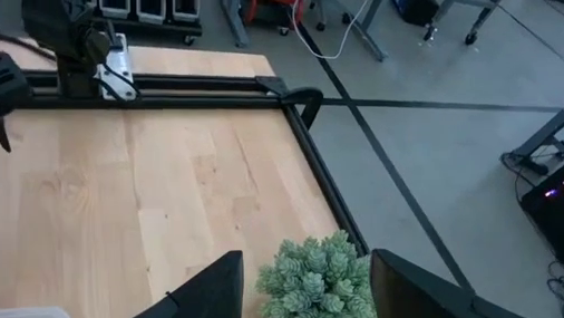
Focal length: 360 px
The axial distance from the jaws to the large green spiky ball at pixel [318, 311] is 8.3 inches.
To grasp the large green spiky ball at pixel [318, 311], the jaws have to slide right.
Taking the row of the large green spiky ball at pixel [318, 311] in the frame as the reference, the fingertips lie above it.
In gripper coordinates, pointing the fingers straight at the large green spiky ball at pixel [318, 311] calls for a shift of 1.5 inches right and 7.0 inches down.
